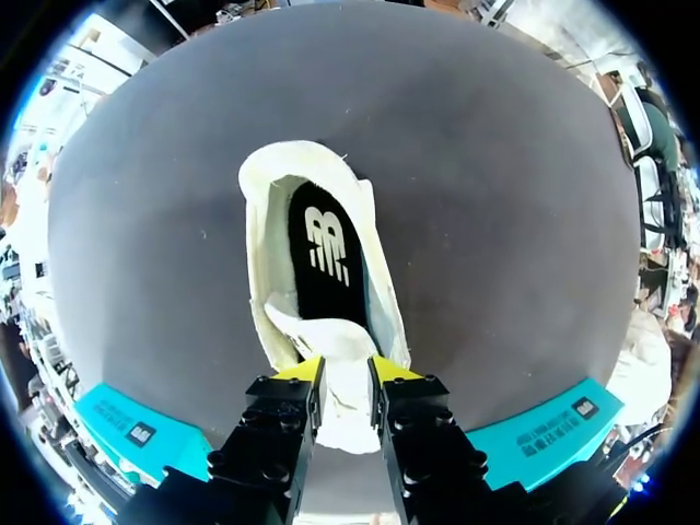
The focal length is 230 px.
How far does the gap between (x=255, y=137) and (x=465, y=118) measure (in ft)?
0.726

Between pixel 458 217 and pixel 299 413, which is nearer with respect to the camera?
pixel 299 413

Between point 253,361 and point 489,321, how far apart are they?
26.7 cm

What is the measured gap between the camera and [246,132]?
0.192 m

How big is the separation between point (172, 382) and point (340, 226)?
1.095 feet

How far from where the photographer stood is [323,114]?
19.0cm

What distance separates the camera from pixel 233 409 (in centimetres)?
24.1

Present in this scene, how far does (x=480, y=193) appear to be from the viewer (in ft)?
0.655

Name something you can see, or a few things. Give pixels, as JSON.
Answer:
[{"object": "white tongue", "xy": [339, 345]}]

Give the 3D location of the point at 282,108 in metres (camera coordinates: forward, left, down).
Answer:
(0.188, 0.066, -0.162)

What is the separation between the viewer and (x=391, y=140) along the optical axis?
19.4cm

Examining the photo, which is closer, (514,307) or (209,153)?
(209,153)

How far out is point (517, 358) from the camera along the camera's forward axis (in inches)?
8.98

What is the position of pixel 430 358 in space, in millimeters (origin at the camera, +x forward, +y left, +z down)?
(225, -89, 98)

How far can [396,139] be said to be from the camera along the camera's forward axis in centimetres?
19.3

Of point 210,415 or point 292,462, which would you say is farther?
point 210,415

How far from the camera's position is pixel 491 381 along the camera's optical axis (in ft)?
0.763

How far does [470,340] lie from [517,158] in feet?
0.719
